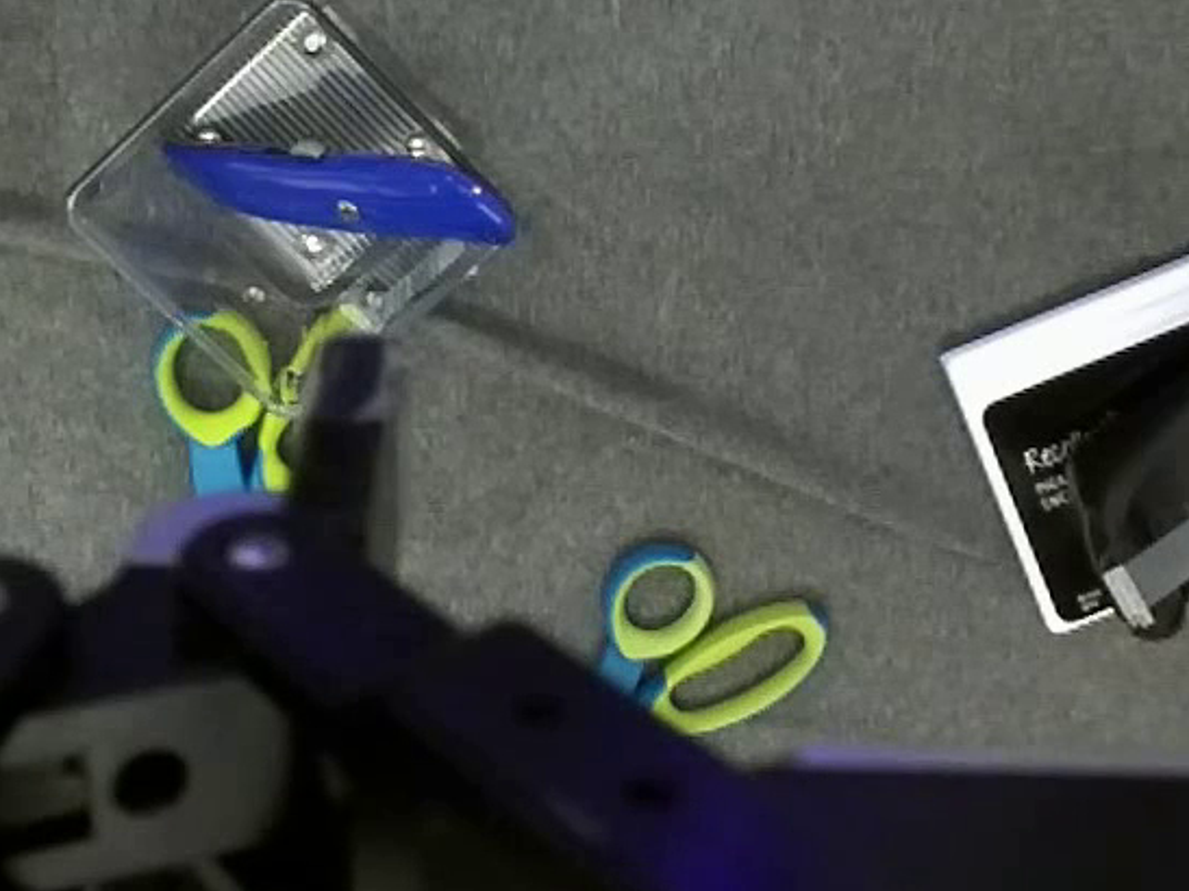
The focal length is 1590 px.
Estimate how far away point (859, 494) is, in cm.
59.5
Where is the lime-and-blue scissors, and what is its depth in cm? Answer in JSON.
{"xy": [651, 655], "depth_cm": 60.5}
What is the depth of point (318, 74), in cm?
53.4
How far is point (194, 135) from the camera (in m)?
0.54
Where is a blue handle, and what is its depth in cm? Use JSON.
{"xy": [370, 194], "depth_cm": 52.0}
